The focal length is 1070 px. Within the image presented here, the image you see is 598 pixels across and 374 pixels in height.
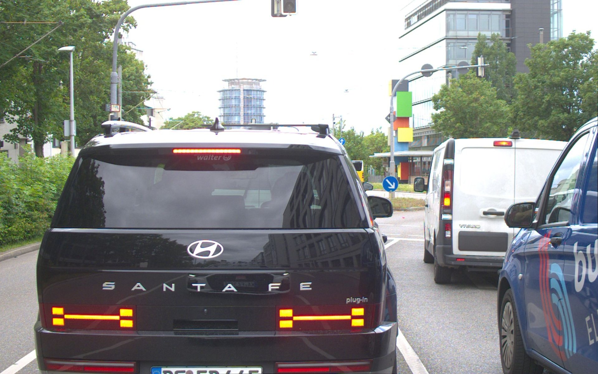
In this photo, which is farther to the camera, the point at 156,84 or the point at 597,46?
the point at 156,84

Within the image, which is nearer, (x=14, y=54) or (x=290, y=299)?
(x=290, y=299)

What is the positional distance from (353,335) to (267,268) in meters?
0.55

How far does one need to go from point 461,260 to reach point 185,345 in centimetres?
880

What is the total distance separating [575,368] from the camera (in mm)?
5996

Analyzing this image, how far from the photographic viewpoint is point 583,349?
5.96m

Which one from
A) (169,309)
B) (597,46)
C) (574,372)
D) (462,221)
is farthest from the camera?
(597,46)

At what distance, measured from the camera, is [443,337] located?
9.74 meters

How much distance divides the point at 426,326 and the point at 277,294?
5.68 m

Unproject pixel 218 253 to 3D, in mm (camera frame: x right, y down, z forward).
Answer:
(-356, 317, 4838)

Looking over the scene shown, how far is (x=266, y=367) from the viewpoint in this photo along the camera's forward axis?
4.93 metres

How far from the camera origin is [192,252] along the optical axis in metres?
4.76

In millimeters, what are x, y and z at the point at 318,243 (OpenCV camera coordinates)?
(100, 281, 4993)

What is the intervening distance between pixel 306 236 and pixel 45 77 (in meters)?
47.2

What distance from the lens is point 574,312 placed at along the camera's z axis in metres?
5.94

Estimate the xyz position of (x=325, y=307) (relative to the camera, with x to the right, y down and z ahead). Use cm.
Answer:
(13, 57, 492)

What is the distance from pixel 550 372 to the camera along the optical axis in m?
7.00

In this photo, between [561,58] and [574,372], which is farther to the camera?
[561,58]

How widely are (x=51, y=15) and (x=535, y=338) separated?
40552 millimetres

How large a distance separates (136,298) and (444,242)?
10.1m

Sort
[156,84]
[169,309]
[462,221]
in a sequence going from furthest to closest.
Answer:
[156,84] → [462,221] → [169,309]

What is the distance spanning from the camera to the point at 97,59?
205ft

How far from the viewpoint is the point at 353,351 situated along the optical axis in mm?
4940
